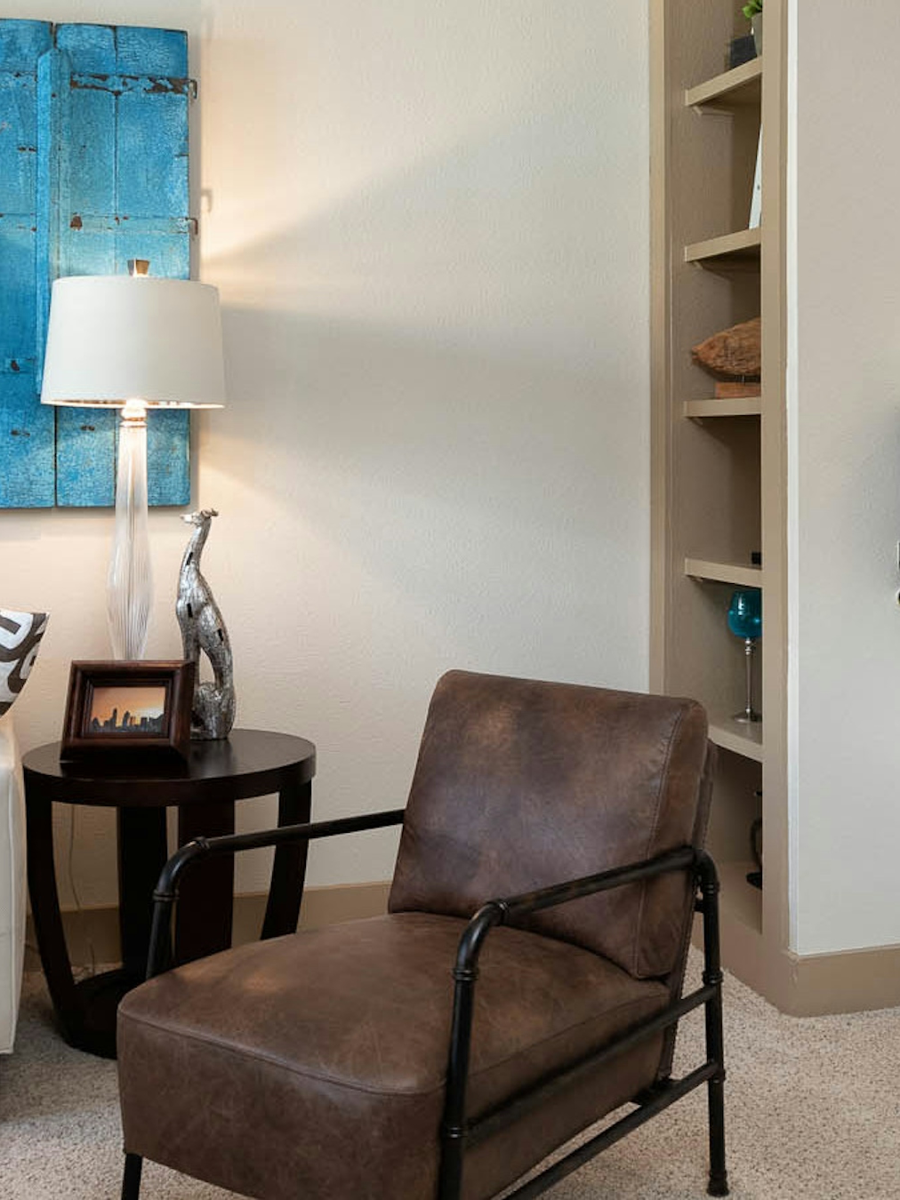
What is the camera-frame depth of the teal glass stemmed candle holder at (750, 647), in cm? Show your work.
Opposite edges: (744, 588), (744, 721)
Real span across the line of sight ≈ 28.3 cm
Span in pixels = 721 − 588 = 133 px
Focal length ≈ 1730 px
Depth = focal length × real span ÷ span in pixels = 1730 × 28.3 ÷ 133 = 368.1 cm
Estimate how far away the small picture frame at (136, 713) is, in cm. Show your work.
Opposite edges: (66, 708), (193, 708)
Real span across the line of sight ≈ 22.5 cm
Span in pixels = 193 − 66 = 127 px
Depth = focal length × real span ÷ span in pixels = 1730 × 22.5 ÷ 127 = 306.5 cm
